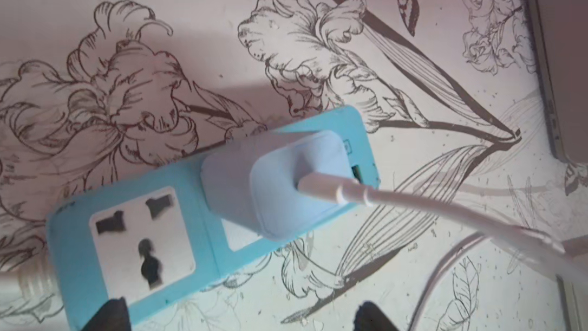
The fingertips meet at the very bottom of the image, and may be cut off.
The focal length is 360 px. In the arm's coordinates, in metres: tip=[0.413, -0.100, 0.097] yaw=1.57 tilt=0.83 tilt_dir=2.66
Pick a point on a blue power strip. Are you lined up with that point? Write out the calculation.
Blue power strip: pixel (96, 224)
Spot straight below the gripper: (179, 285)
Offset right in the picture ≈ -0.032 m
Offset up in the picture ≈ 0.022 m
Picture right, in the arm's axes = (cos(yaw), sin(yaw)) = (cos(1.57), sin(1.57)) = (0.001, 1.000)
Picture up, in the arm's axes = (-sin(yaw), cos(yaw)) = (-1.000, 0.001)
Move = offset right × picture right + offset up × picture up = -0.032 × (0.001, 1.000) + 0.022 × (-1.000, 0.001) = (-0.022, -0.032) m
New position = tip + move = (0.413, -0.100) + (-0.022, -0.032) = (0.391, -0.132) m
Distance to move = √((-0.022)² + (-0.032)²) = 0.039 m
Lined up (within 0.02 m)? 0.039 ≥ 0.02, so no
